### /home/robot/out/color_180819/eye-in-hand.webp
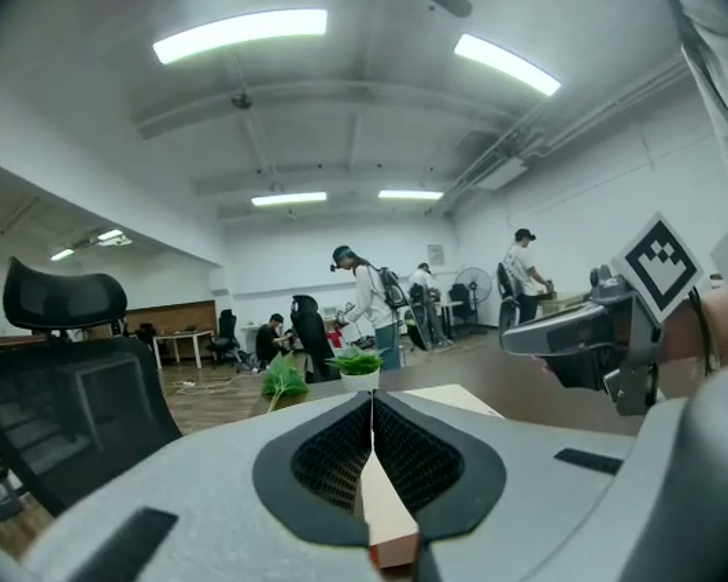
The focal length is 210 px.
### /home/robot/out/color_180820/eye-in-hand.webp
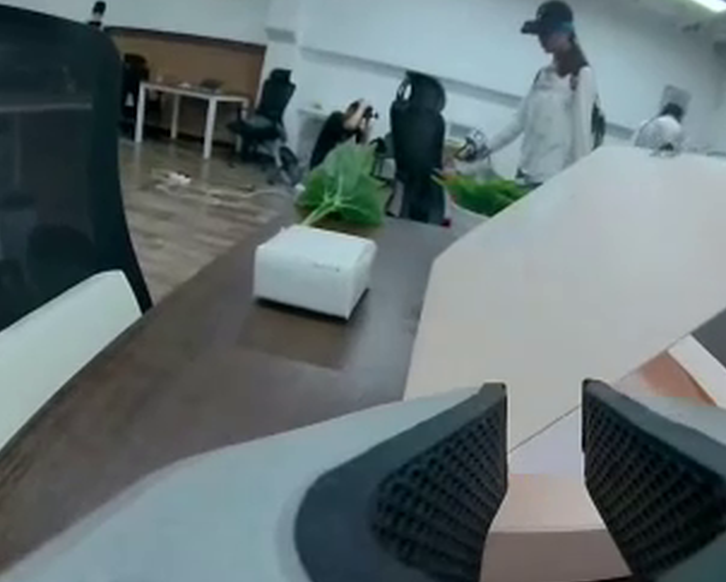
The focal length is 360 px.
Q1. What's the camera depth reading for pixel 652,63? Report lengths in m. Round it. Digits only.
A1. 2.9

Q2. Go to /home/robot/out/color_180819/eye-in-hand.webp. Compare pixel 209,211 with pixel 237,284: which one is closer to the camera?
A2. pixel 209,211

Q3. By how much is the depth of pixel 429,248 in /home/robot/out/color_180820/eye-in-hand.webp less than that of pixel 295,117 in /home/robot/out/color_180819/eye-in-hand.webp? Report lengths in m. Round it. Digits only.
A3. 1.6

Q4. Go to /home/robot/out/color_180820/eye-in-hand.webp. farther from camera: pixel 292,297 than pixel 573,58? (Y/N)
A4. N

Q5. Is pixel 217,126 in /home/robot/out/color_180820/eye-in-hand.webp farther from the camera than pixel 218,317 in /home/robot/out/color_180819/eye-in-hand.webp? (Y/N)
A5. Y

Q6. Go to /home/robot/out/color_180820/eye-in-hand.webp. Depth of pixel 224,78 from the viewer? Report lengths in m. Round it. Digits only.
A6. 4.6

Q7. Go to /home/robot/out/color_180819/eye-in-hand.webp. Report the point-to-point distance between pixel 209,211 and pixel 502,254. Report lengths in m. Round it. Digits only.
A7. 6.0

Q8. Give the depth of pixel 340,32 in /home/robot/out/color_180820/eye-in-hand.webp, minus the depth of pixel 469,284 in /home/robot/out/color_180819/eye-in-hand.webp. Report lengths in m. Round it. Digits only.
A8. -0.7

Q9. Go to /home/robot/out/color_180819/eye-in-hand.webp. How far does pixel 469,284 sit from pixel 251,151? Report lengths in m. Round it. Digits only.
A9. 5.1

